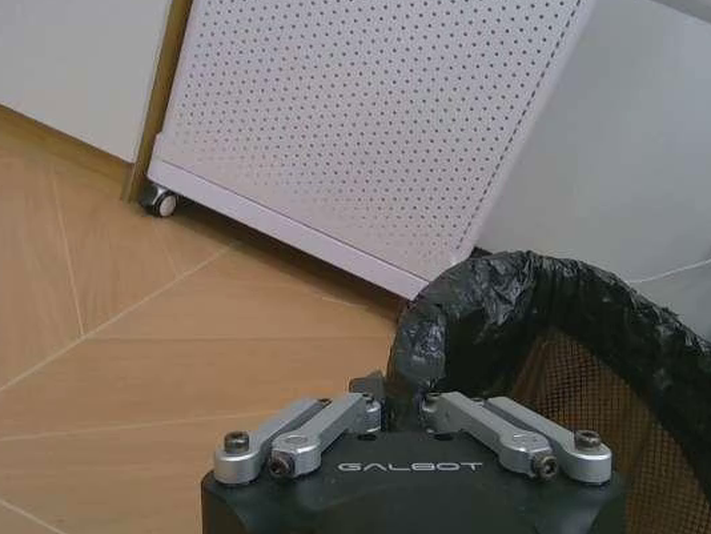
Query: Can you tell how far the spot at pixel column 260, row 177 is from the camera?
a. 39.8 cm b. 86.4 cm c. 187.4 cm
Result: b
Query: Can you tell how far the spot at pixel column 155, row 43 is from the camera?
a. 42.4 cm b. 11.3 cm c. 21.9 cm d. 82.1 cm
Result: d
Query: Can you tell how far the spot at pixel column 124, row 43 is from the camera?
a. 51.7 cm b. 83.0 cm
Result: b
Query: Can you tell how far the spot at pixel column 27, row 362 is from the camera?
a. 115.4 cm b. 11.0 cm c. 24.1 cm d. 52.7 cm
Result: d
Query: Can you tell how far the spot at pixel column 24, row 211 is from the camera?
a. 78.5 cm b. 16.6 cm c. 36.1 cm
Result: a
Query: Can you tell how far the spot at pixel column 284, row 83 is from the camera?
a. 37.2 cm b. 17.1 cm c. 80.7 cm d. 175.2 cm
Result: c
Query: depth from camera for the spot at pixel column 84, row 469
a. 91.8 cm b. 188.3 cm c. 21.8 cm d. 44.8 cm
Result: d
